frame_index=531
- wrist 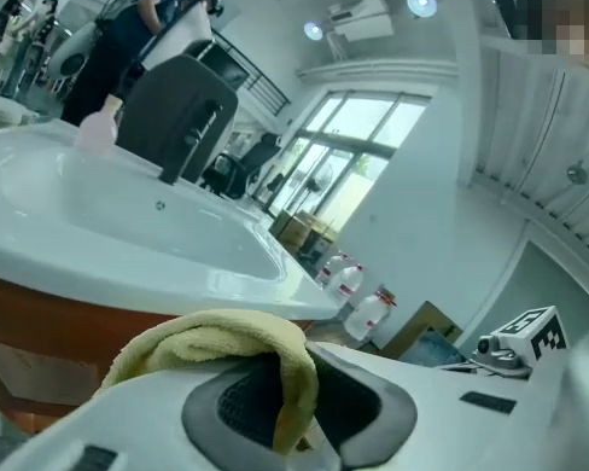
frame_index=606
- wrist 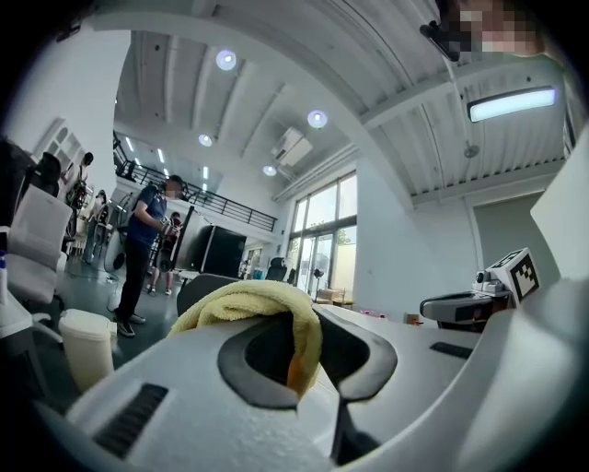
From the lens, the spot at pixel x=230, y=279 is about 0.64 m away.
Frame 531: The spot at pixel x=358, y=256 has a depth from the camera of 2.73 m.
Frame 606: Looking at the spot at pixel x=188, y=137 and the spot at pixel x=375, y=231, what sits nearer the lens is the spot at pixel x=375, y=231.
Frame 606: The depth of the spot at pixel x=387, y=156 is 1.48 m.
